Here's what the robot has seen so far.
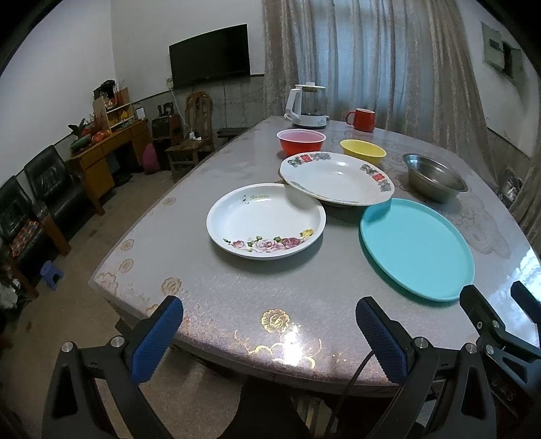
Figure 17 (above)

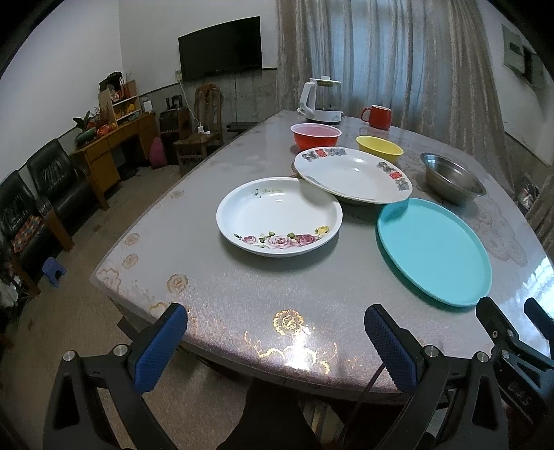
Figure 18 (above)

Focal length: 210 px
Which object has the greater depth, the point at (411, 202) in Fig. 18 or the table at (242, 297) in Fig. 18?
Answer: the point at (411, 202) in Fig. 18
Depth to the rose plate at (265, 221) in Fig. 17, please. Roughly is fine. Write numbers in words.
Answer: twenty-nine centimetres
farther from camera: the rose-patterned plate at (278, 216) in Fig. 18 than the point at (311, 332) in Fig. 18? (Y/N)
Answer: Y
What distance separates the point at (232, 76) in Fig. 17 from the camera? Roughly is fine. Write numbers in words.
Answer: one hundred sixty-five centimetres
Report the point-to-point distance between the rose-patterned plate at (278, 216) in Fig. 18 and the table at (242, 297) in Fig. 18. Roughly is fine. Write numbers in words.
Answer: twelve centimetres
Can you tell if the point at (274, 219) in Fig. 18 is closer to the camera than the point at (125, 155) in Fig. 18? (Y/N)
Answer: Y
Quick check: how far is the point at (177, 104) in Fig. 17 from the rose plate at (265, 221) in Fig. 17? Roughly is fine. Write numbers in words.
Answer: two hundred fifty-eight centimetres
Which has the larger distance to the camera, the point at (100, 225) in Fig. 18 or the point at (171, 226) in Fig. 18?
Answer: the point at (100, 225) in Fig. 18
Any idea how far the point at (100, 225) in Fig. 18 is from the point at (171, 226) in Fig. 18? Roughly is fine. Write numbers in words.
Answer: two hundred nine centimetres
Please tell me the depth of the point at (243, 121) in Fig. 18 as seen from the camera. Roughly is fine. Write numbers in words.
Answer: two hundred four centimetres
